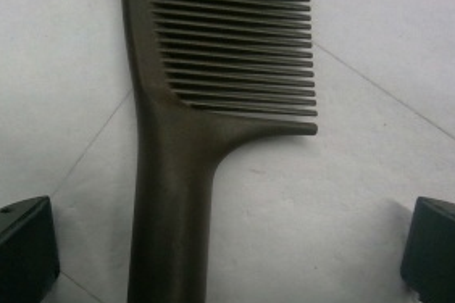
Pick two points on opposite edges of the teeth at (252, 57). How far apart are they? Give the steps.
Physical size ≈ 4.1 cm
Endpoints: (163, 57), (312, 57)
Apparent size = 312 − 163 = 149 px
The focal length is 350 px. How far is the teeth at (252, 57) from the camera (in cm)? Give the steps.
Distance from the camera = focal length × physical size / apparent size = 350 × 4.1 / 149 = 9.6 cm
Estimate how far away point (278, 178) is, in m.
0.097
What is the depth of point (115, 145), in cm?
9.8
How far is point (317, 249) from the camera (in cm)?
9.6
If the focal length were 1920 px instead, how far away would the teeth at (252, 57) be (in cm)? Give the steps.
Distance from the camera = focal length × physical size / apparent size = 1920 × 4.1 / 149 = 52.8 cm
